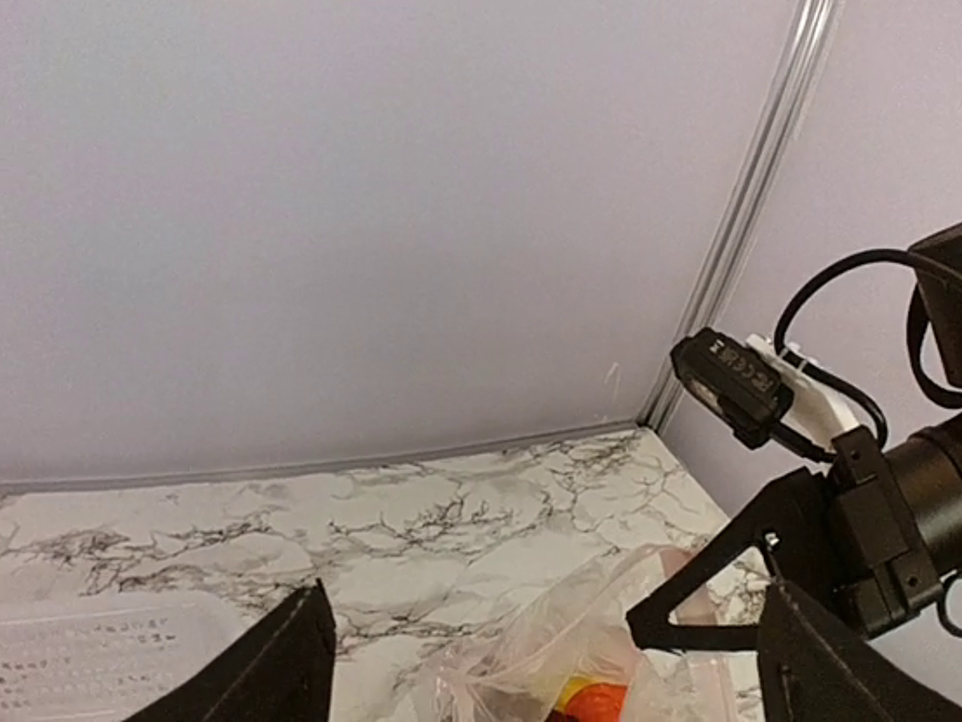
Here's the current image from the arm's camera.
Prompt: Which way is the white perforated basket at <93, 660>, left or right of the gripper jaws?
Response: Left, judging by the image.

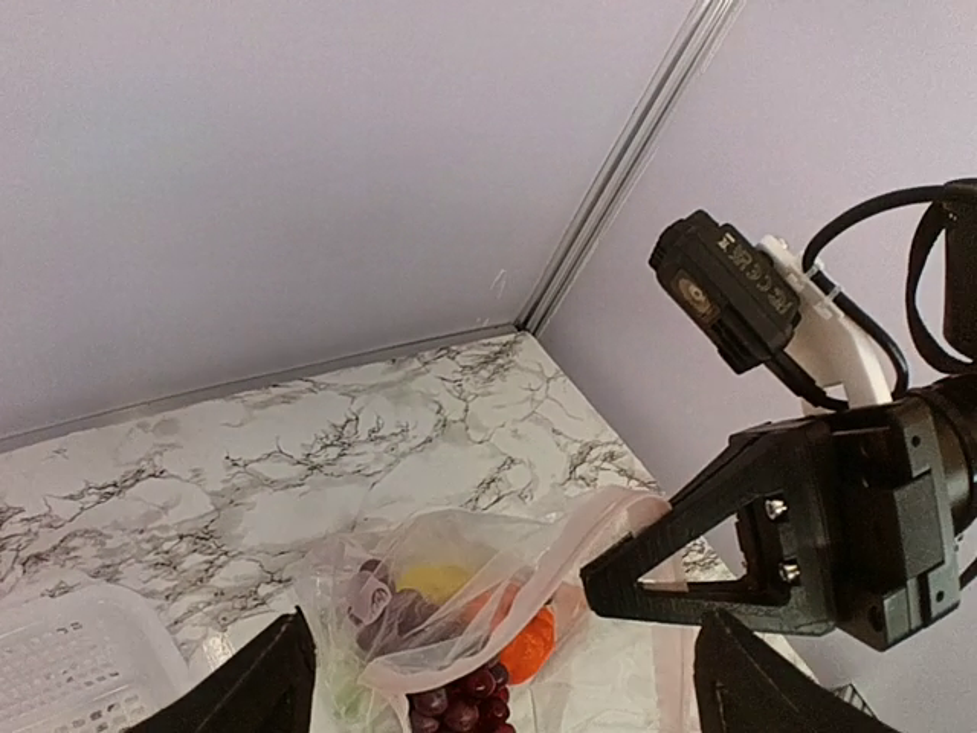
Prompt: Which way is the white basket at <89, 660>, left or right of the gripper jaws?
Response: Left, judging by the image.

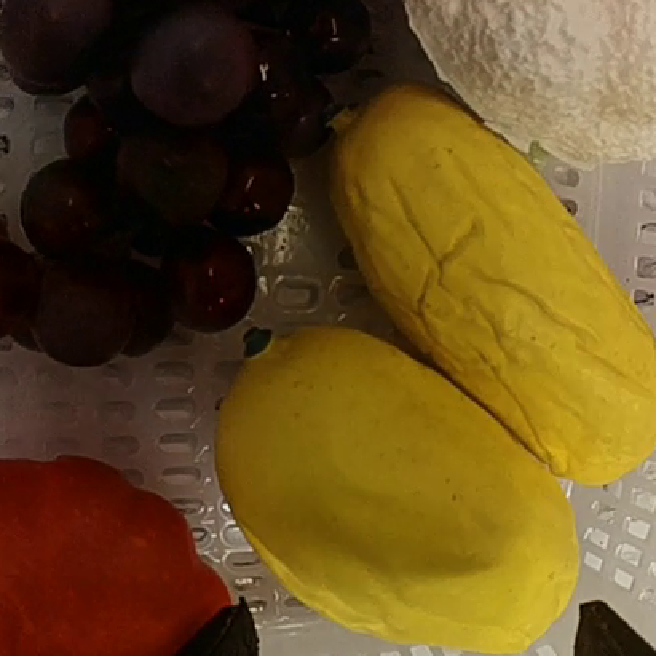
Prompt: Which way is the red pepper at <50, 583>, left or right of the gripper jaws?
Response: Left, judging by the image.

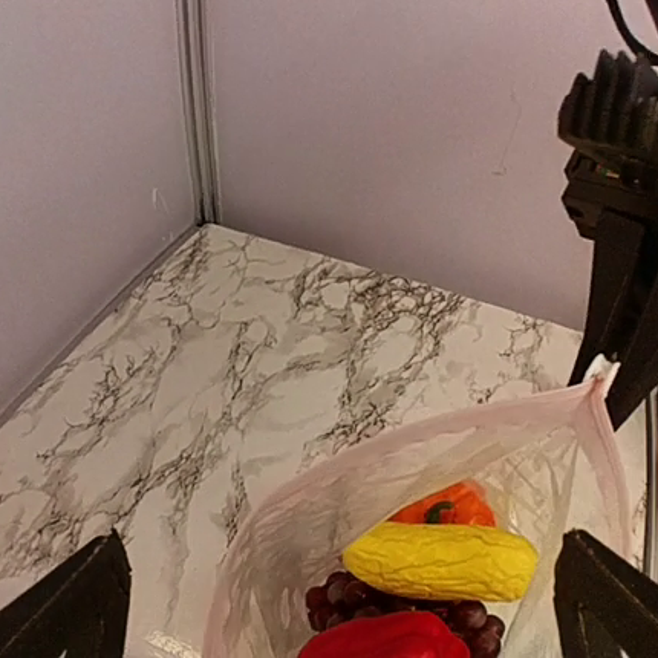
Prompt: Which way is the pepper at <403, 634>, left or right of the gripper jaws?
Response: Right, judging by the image.

